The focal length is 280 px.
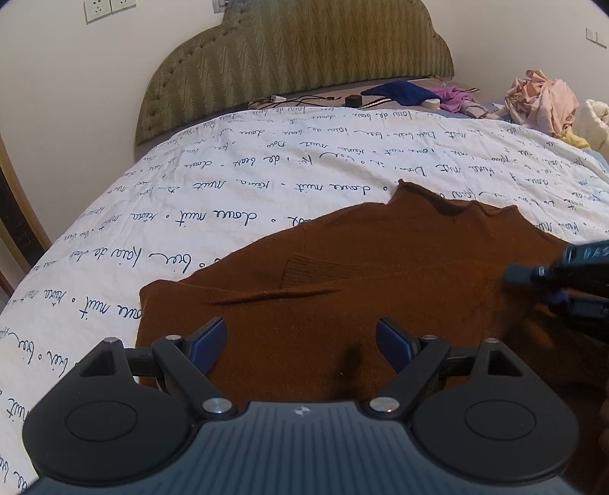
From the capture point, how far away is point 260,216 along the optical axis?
1.002 ft

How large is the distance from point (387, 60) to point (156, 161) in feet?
4.395

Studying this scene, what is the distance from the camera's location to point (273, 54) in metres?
0.882

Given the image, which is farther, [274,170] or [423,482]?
[274,170]

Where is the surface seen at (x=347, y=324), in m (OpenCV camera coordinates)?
(0.031, 0.048, 0.184)

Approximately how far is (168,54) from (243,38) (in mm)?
268

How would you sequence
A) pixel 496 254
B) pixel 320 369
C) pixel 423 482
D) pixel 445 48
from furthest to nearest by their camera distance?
pixel 445 48, pixel 496 254, pixel 320 369, pixel 423 482

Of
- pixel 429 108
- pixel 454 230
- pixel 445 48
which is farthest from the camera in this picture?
pixel 445 48

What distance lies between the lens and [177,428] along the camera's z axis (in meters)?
0.048

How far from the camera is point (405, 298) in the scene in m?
0.196

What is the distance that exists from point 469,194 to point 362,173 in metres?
0.147

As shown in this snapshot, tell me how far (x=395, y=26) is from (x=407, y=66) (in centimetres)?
27.7

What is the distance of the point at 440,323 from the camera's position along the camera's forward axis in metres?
0.172

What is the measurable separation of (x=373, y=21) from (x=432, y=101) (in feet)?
2.094

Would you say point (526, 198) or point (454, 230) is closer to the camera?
point (454, 230)

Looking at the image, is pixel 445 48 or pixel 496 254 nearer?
pixel 496 254

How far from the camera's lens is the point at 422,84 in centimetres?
127.0

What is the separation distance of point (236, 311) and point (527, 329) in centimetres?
22.6

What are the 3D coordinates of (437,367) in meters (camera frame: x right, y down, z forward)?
(0.042, 0.036, 0.076)

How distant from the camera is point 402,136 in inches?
18.47

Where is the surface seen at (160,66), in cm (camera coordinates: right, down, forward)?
(-45.6, -60.0, 69.2)

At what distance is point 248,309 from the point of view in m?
0.197

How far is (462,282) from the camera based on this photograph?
19.5 cm
